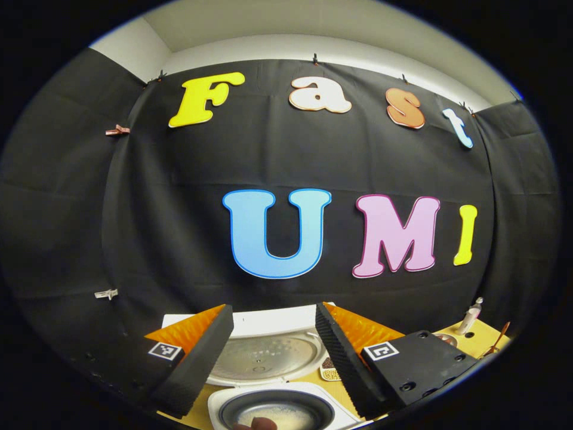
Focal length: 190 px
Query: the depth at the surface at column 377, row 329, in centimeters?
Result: The depth is 8.6 cm.
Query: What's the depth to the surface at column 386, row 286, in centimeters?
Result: About 56.4 cm from the camera.
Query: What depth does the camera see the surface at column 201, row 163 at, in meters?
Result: Maybe 0.582 m.
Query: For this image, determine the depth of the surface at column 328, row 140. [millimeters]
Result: I'd estimate 598 mm.
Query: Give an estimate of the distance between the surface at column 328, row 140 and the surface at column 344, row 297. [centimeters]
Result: The distance is about 60.2 cm.
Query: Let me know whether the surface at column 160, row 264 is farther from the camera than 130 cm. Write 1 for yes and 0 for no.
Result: 0
